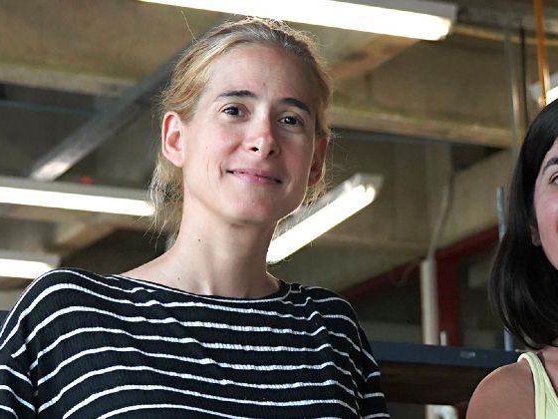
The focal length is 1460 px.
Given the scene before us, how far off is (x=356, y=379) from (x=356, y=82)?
225 inches

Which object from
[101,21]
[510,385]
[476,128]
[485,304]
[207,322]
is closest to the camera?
[207,322]

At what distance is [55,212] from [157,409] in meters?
7.49

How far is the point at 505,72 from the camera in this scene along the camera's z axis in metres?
8.27

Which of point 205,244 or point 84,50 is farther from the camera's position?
point 84,50

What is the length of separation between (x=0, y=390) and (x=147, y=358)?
18cm

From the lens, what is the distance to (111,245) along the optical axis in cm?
1170

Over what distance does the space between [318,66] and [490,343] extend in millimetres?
7710

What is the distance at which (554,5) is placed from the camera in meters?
7.41

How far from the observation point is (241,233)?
186 cm

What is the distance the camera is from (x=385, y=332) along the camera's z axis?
10.3 m

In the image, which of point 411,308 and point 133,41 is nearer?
point 133,41

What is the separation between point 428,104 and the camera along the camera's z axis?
790 centimetres

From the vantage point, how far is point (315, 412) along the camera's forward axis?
1.81 meters

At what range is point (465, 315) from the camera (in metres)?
9.76

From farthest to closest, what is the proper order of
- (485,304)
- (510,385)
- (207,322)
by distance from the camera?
(485,304) → (510,385) → (207,322)

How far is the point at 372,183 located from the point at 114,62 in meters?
1.35

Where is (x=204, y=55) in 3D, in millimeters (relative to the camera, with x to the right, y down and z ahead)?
(-98, -204, 1943)

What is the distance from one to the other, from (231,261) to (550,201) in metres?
0.58

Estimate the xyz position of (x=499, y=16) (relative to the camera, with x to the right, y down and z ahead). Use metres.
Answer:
(1.02, -0.89, 6.69)

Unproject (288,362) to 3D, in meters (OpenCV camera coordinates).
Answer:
(0.01, 0.19, 1.85)

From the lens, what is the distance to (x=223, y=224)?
1852 millimetres

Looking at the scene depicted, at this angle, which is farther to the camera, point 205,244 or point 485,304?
point 485,304
